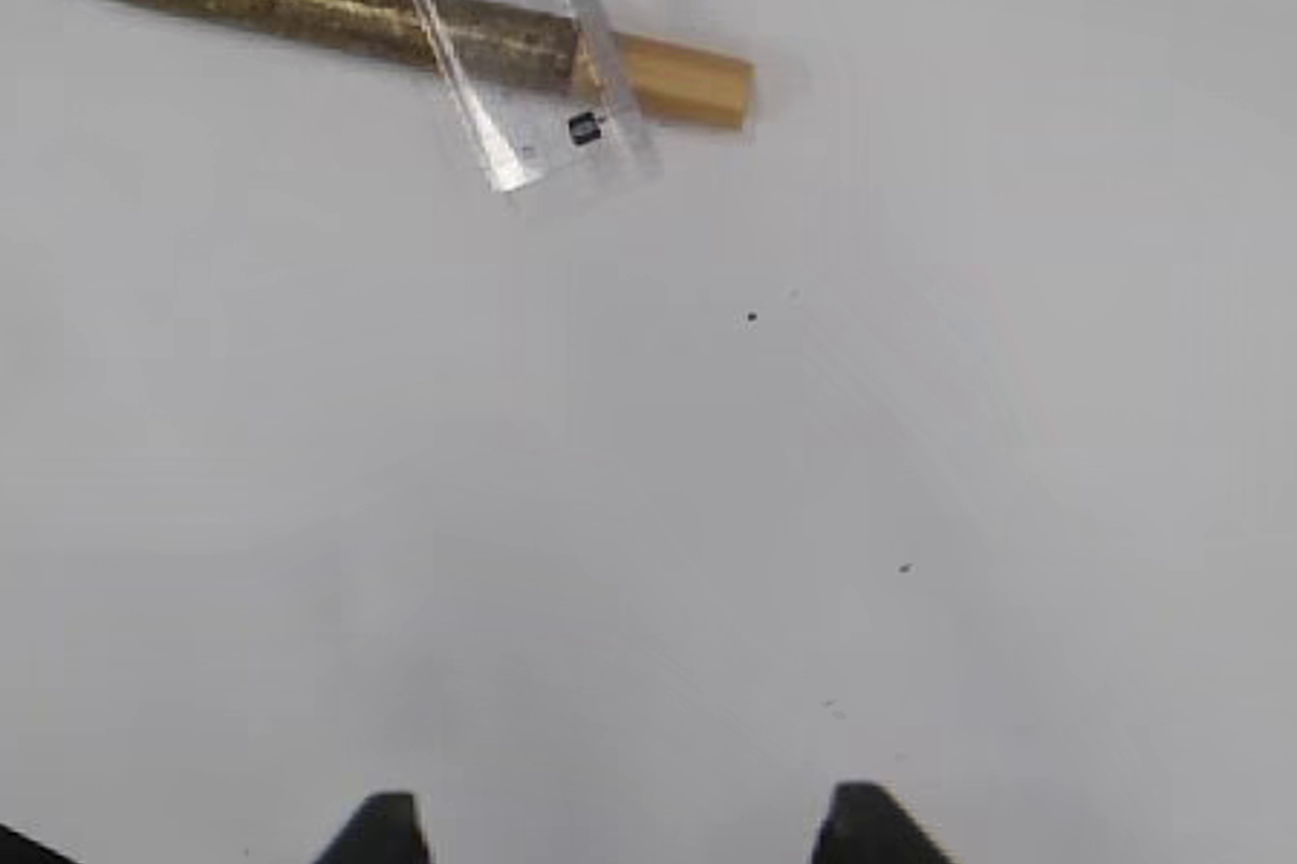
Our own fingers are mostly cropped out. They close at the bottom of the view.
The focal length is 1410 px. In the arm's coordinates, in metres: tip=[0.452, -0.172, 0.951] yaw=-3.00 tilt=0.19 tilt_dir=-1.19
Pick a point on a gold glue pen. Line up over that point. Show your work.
Gold glue pen: pixel (362, 15)
Spot straight below the gripper: (632, 462)
Gap right in the image ~ -0.049 m
Gap up in the image ~ 0.082 m
Image right, in the arm's axes = (cos(yaw), sin(yaw)) = (cos(-3.00), sin(-3.00)) = (-0.990, -0.141)
Image up, in the arm's axes = (-sin(yaw), cos(yaw)) = (0.141, -0.990)
Move = gap right * image right + gap up * image up = -0.049 * (-0.990, -0.141) + 0.082 * (0.141, -0.990) = (0.060, -0.074) m
Goal = tip + move = (0.452, -0.172) + (0.060, -0.074) = (0.512, -0.246) m
Distance to move = sqrt(0.060**2 + (-0.074)**2) = 0.095 m
Already lined up (within 0.02 m)? 0.095 >= 0.02, so no
